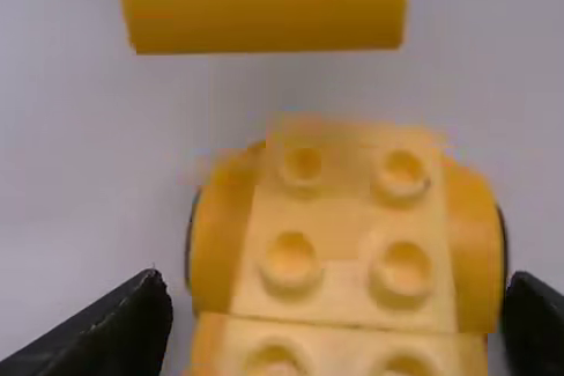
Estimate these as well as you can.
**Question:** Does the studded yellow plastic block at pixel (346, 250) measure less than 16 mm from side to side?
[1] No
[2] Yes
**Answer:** 1

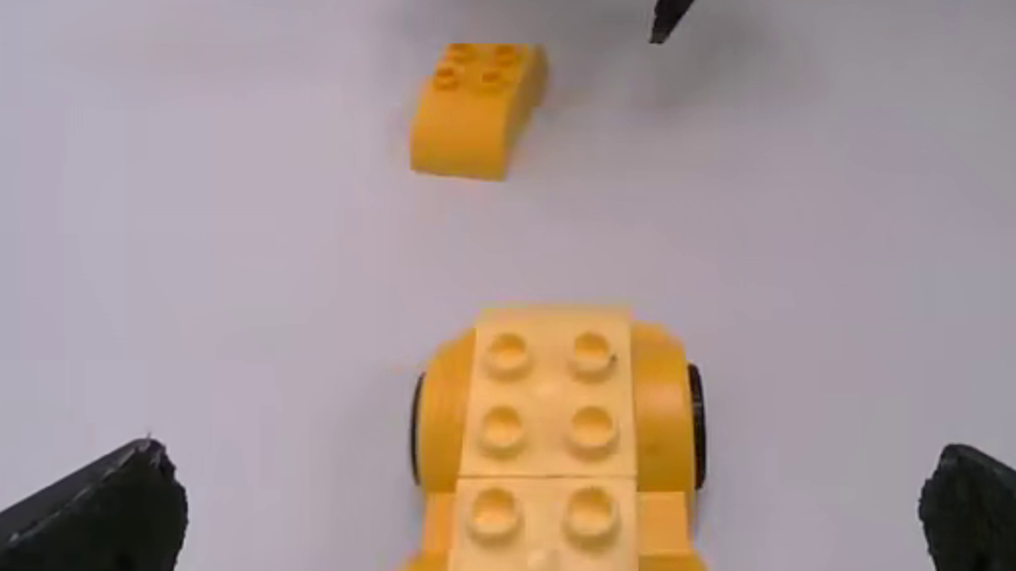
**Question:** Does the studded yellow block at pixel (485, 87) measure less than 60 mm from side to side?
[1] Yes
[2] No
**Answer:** 1

